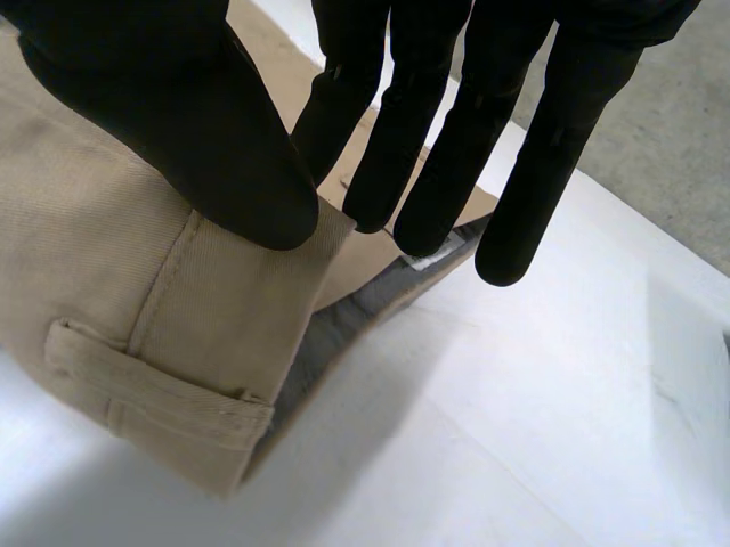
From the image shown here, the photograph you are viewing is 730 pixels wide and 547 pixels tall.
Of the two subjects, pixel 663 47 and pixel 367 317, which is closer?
pixel 367 317

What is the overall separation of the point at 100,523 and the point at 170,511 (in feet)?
0.06

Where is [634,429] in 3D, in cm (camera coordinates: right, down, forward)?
(16.5, 9.6, 26.9)

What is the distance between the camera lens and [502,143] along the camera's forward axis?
0.58 meters

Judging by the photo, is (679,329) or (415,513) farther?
(679,329)

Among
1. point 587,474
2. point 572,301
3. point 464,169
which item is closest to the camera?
point 464,169

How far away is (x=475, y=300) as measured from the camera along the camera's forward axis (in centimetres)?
29.0

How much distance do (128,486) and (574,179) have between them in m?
0.59

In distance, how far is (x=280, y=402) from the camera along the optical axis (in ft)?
0.60

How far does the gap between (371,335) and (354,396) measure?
0.126 ft

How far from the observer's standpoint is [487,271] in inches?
4.86

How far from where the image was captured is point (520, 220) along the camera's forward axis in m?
0.12

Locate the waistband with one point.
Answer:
[149, 343]

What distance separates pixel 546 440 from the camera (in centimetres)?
23.2

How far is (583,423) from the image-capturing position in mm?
253

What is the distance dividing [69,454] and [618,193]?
2.244 feet

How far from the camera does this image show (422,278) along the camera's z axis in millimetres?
275

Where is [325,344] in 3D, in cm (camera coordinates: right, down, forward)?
(-1.7, 3.6, 21.3)
